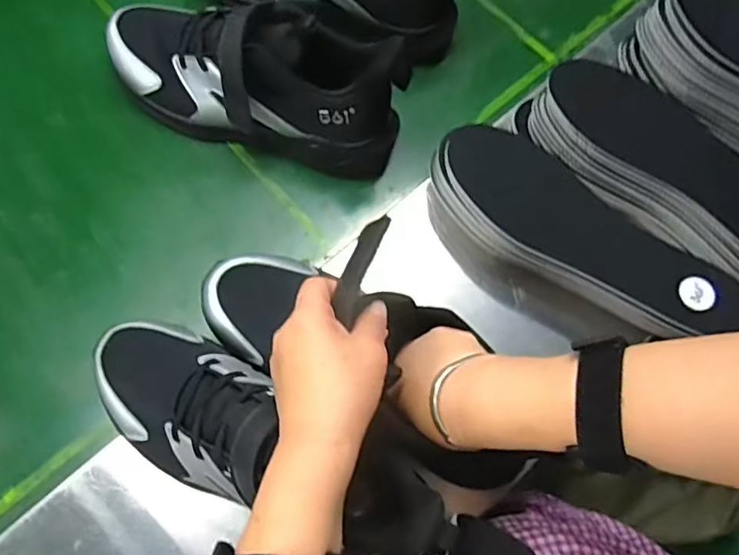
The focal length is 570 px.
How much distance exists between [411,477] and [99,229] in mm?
362

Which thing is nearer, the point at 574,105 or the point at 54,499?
the point at 54,499

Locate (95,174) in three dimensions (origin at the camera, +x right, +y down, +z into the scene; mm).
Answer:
(-265, -99, 528)

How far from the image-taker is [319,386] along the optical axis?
29.2 centimetres

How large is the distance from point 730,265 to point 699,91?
16.0 centimetres

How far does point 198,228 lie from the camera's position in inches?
20.75

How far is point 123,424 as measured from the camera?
393mm

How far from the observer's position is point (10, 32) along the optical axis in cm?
56.7

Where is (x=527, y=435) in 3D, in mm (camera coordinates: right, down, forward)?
(82, 84, 302)

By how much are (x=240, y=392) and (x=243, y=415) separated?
0.057 ft

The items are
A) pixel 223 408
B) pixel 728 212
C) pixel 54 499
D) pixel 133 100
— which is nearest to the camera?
pixel 223 408

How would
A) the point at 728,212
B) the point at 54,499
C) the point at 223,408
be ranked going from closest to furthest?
the point at 223,408
the point at 54,499
the point at 728,212

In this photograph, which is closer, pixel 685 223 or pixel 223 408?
pixel 223 408

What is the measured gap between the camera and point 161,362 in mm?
388

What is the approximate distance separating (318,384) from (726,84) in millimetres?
459

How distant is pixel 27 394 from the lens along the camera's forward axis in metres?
0.455

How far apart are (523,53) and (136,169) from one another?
0.421 m

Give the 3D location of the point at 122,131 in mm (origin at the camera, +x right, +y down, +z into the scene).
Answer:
(-244, -143, 542)

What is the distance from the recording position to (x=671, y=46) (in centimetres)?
53.6

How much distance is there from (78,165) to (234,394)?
313mm

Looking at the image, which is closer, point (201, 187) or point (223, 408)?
point (223, 408)

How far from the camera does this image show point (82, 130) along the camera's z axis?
0.538 meters

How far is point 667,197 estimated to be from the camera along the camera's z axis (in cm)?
50.4
